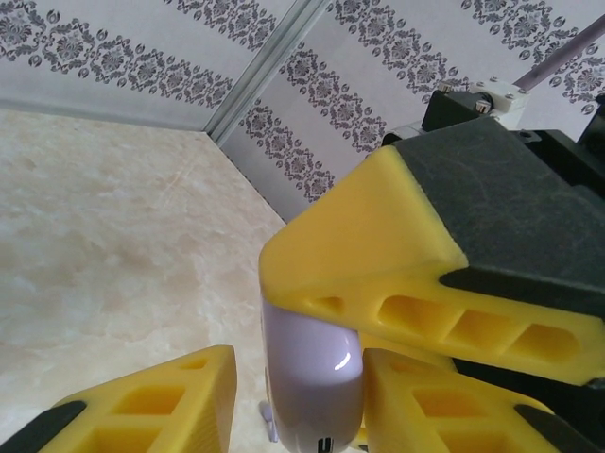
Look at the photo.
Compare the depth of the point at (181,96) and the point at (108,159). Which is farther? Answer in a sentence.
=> It would be the point at (181,96).
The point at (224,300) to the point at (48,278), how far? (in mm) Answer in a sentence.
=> It's about 176 mm.
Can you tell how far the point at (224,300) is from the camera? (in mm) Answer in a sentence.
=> It's about 420 mm away.
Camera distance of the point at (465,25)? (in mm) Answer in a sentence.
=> That's 571 mm.
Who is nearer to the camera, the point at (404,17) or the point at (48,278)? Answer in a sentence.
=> That's the point at (48,278).
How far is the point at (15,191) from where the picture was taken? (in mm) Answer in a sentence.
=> Its depth is about 332 mm.
